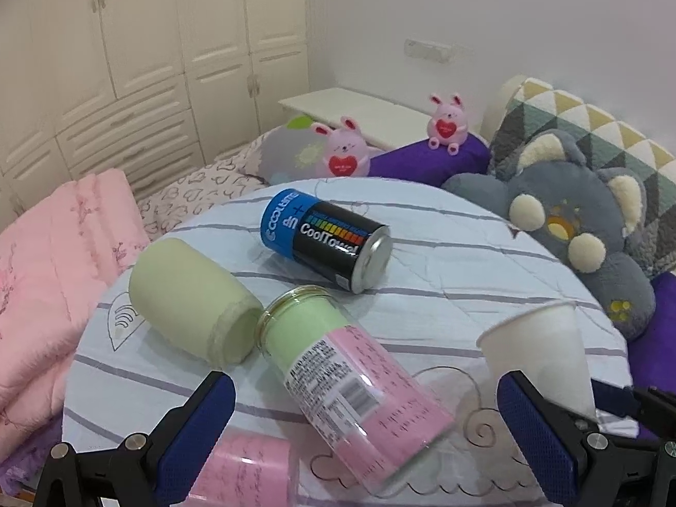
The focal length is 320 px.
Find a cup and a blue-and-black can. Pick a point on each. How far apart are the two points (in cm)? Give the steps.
Cup: at (538, 342), depth ≈ 14.4 cm
Blue-and-black can: at (346, 247), depth ≈ 24.5 cm
Difference in the image plane ≈ 11.9 cm
Depth difference = 24.5 - 14.4 = 10.1 cm
Distance = √(difference in the image plane² + depth difference²) = √(11.9² + 10.1²) = 15.6 cm
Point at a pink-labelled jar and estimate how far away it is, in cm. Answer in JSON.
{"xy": [249, 476], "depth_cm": 13.4}
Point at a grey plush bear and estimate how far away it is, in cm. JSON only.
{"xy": [581, 212], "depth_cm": 59.0}
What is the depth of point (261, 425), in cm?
20.1
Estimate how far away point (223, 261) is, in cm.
30.1
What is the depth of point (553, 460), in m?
0.06
